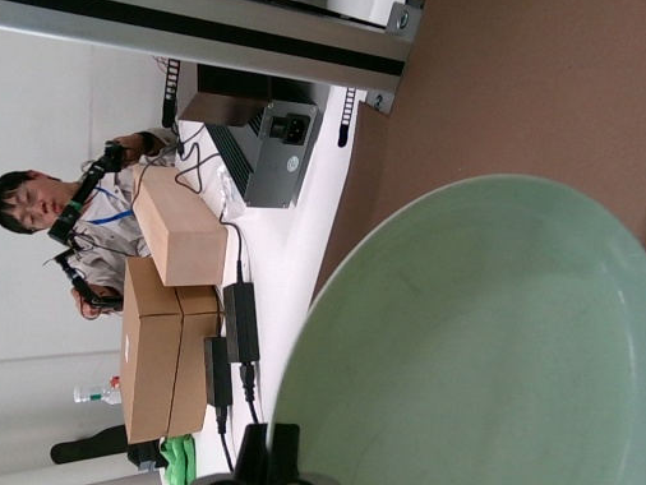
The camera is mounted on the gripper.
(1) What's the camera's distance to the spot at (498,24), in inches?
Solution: The spot at (498,24) sits about 11.5 inches away.
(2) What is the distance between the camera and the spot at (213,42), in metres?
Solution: About 0.288 metres from the camera.
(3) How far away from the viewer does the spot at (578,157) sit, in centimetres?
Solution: Depth: 24.7 centimetres.
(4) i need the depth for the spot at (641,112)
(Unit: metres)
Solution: It's 0.222 metres away.
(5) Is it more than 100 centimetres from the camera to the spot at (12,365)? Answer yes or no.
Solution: Yes
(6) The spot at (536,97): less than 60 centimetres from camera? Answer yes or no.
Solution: Yes
